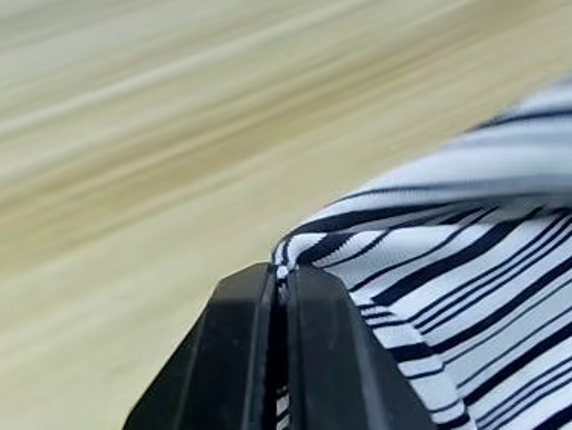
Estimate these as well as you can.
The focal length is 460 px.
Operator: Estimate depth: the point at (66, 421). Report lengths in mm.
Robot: 146 millimeters
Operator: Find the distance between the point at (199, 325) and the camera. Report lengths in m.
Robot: 0.071 meters
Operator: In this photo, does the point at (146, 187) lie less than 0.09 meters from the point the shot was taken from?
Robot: No
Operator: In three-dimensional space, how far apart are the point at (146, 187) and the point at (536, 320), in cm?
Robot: 18.1 centimeters
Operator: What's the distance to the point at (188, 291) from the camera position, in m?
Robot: 0.177 meters
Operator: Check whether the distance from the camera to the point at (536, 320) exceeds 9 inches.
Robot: No
